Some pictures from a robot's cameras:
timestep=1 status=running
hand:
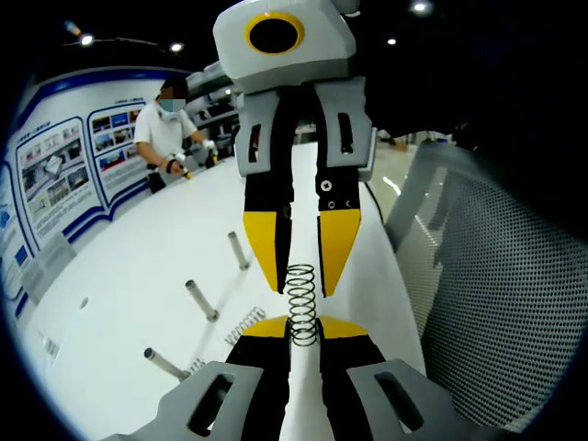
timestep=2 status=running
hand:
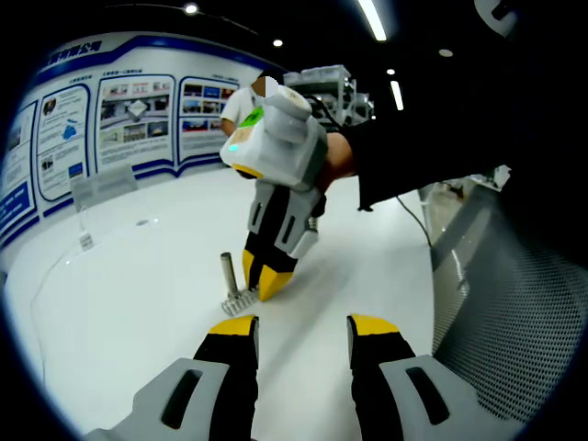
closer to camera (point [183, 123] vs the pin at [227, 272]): pin at [227, 272]
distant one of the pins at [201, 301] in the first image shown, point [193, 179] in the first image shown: point [193, 179] in the first image shown
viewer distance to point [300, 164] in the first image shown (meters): 0.802
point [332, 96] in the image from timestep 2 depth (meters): 2.412
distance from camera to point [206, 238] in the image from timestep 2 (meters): 0.333
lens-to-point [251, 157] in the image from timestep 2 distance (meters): 0.129
